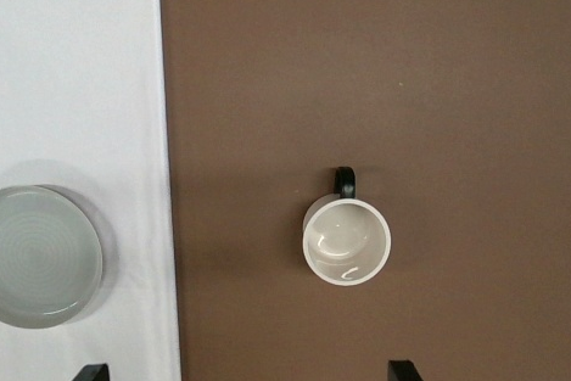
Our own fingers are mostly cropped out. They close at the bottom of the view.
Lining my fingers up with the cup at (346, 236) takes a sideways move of 10 cm right.
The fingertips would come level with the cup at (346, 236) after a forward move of 42 cm.
